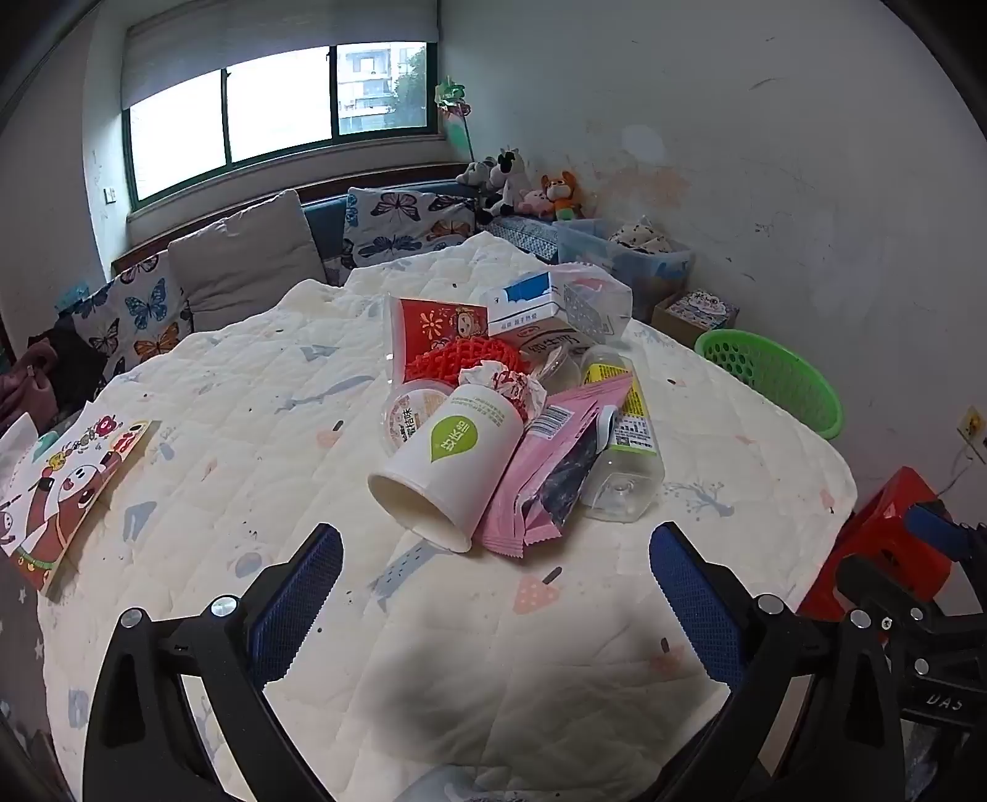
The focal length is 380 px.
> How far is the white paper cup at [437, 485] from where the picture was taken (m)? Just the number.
0.179
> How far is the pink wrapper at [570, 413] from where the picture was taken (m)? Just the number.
0.245
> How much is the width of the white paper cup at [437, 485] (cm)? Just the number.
5.4
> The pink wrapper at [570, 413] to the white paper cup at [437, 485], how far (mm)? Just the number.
108
